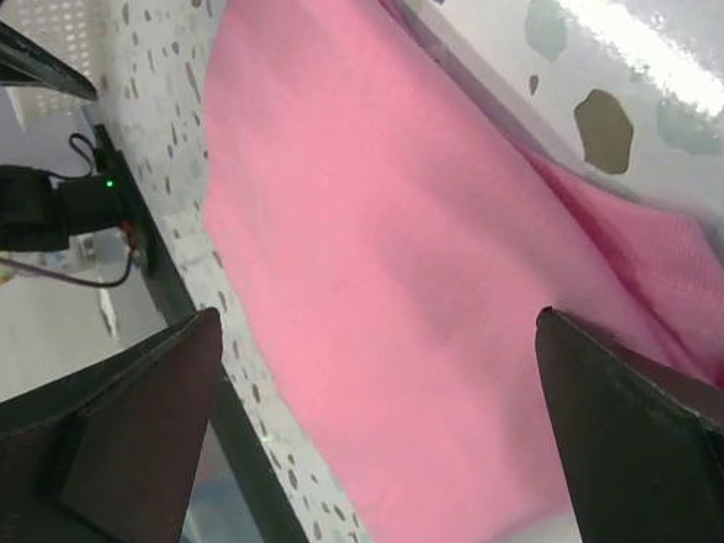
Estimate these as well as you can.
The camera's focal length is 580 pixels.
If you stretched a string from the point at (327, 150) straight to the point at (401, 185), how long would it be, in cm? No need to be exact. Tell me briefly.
The distance of the point at (327, 150) from the point at (401, 185) is about 4 cm.
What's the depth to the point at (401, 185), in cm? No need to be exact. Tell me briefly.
The camera is separated from the point at (401, 185) by 18 cm.
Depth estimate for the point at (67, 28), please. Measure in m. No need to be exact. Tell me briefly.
In camera coordinates, the point at (67, 28) has a depth of 0.56 m.
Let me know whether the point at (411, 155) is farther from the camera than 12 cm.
Yes
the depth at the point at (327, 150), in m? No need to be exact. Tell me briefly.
From the lens, the point at (327, 150) is about 0.21 m away.
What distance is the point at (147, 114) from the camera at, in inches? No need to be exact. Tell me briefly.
Seen from the camera, the point at (147, 114) lies at a depth of 20 in.
